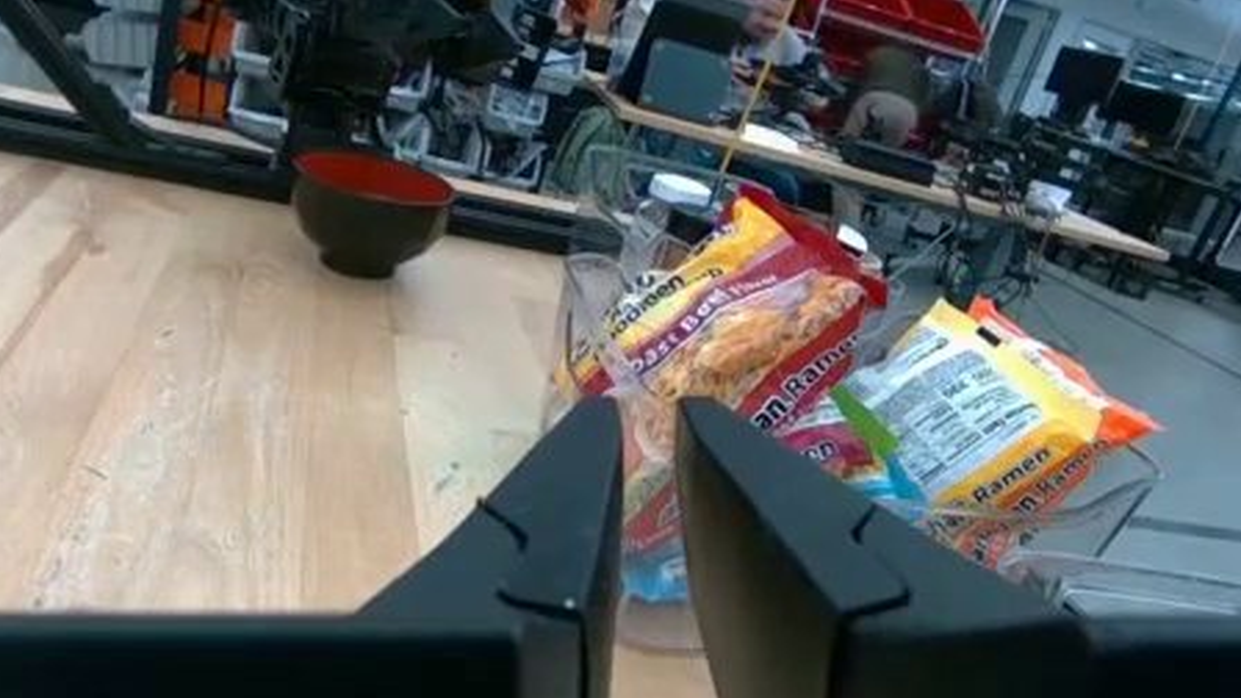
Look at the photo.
[request] Looking at the bowl at (372, 203), how wide is it? In cm, please. Tell me briefly.
[reply] Roughly 10.2 cm.
[request] How far from the camera would you say the bowl at (372, 203) is? In cm, please. Tell me briefly.
[reply] About 58.3 cm from the camera.
